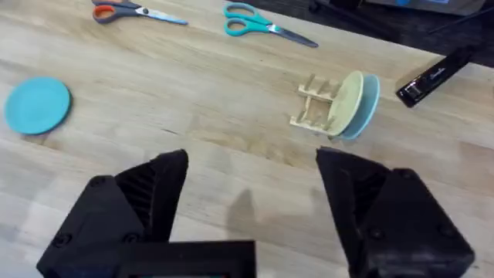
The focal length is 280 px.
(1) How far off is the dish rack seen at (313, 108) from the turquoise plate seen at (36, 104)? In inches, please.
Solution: A straight line from the turquoise plate seen at (36, 104) to the dish rack would be 20.4 in long.
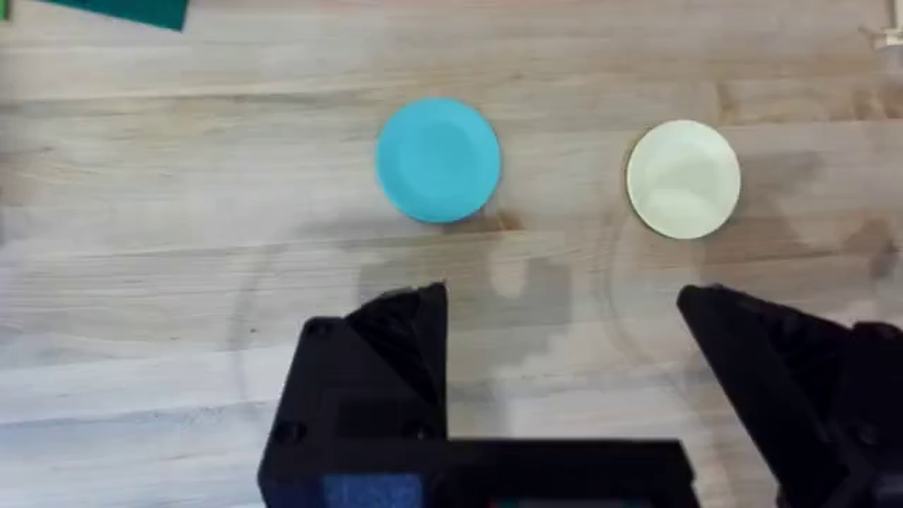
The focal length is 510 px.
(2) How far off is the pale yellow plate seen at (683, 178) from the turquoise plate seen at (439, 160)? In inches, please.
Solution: A straight line from the turquoise plate seen at (439, 160) to the pale yellow plate seen at (683, 178) would be 9.4 in long.
